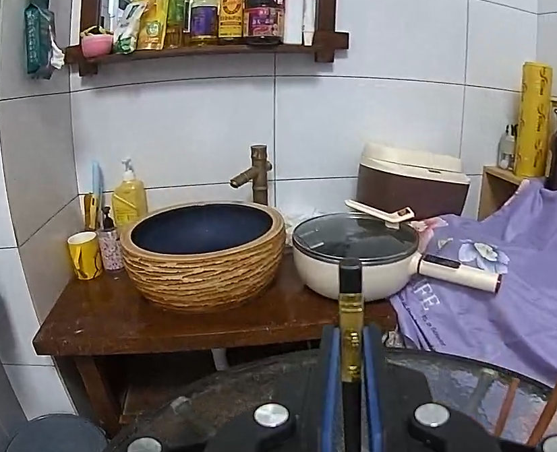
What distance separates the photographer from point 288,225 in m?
1.169

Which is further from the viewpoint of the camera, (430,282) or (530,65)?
(530,65)

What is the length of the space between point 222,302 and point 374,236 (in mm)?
364

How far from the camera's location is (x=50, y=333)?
2.601ft

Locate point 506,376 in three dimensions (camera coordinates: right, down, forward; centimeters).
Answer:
(38.3, 26.5, 59.8)

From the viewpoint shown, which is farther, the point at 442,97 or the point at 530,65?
the point at 442,97

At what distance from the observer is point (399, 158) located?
100.7 cm

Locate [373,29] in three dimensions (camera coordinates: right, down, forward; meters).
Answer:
(0.260, -0.577, 1.089)

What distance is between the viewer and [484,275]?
2.513 ft

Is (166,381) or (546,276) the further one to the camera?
(166,381)

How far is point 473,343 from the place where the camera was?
78.1cm

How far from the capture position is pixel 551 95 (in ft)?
3.504

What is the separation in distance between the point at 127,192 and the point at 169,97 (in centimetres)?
28.4

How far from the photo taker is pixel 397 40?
43.51 inches

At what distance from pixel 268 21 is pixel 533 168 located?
0.876 m

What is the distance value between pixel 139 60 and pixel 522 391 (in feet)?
3.902

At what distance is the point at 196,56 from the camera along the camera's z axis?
1066 mm

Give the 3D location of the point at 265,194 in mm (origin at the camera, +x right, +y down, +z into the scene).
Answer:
(-37, -87, 1135)

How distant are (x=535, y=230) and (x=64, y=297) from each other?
4.067 feet

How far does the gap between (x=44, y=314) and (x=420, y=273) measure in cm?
87.1

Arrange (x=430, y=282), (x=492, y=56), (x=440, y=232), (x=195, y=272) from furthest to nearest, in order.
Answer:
(x=492, y=56) → (x=440, y=232) → (x=430, y=282) → (x=195, y=272)

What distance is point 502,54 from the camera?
1.144 meters

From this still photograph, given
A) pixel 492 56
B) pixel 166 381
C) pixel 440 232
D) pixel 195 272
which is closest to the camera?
pixel 195 272
